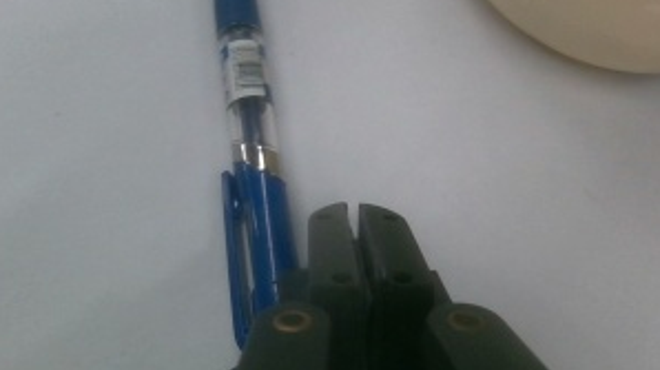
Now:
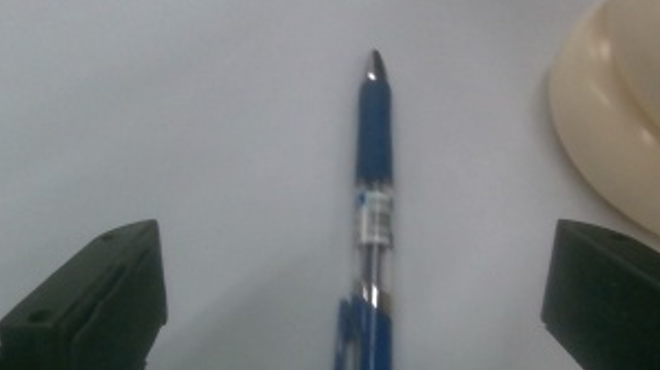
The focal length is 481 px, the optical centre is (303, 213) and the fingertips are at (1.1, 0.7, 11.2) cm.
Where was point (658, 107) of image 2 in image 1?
out of view
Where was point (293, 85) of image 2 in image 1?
out of view
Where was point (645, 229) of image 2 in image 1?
[567, 57]
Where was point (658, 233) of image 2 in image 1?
[582, 60]
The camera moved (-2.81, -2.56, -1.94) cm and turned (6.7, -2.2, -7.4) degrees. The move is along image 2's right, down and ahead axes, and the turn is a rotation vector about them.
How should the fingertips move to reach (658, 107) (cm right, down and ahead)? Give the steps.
Same point in image 1: out of view, so can't triangulate
Depth by eye ≈ 12.8 cm
Right of the camera ≈ 9.6 cm
Down from the camera ≈ -2.9 cm
From the fingertips = (right, down, depth) - fingertips = (9.6, -2.9, 12.8) - (1.1, 0.7, 11.2) = (8.5, -3.6, 1.6) cm
Would closing now pinch that exact spot? no
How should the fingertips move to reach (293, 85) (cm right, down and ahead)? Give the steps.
Same point in image 1: out of view, so can't triangulate
Depth by eye ≈ 17.0 cm
Right of the camera = (x - centre x) * depth / focal length = (293 - 303) * 17.0 / 481 = -0.4 cm
Down from the camera = (y - centre y) * depth / focal length = (85 - 213) * 17.0 / 481 = -4.5 cm
From the fingertips = (right, down, depth) - fingertips = (-0.4, -4.5, 17.0) - (1.1, 0.7, 11.2) = (-1.5, -5.2, 5.8) cm
Would closing now pinch that exact spot? no
